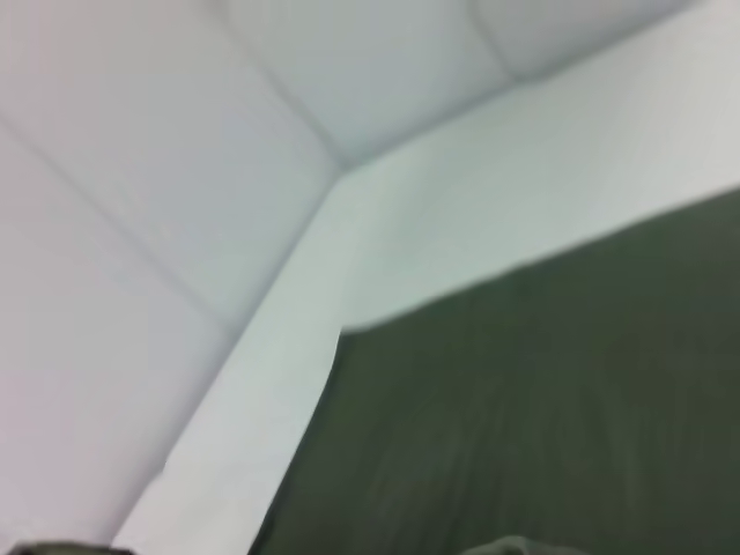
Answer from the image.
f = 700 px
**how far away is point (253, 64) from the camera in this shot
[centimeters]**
About 113.7 cm

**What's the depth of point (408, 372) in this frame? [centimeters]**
About 66.8 cm

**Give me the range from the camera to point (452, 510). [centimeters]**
About 50.8 cm

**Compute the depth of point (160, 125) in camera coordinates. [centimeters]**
About 101.2 cm

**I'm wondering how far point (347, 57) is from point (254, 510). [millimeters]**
About 692 mm

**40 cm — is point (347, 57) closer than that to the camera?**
No

